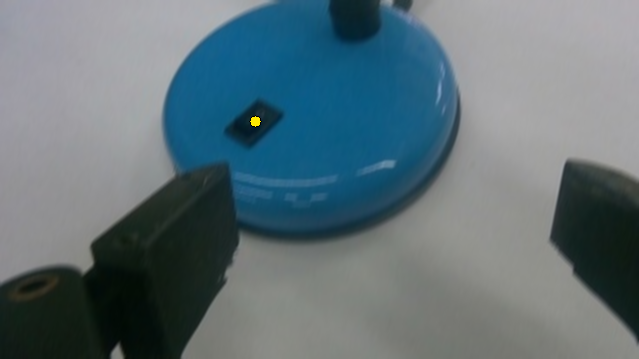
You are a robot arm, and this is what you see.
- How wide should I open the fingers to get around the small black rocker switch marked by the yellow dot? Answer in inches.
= 0.8
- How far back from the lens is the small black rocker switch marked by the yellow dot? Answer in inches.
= 6.3
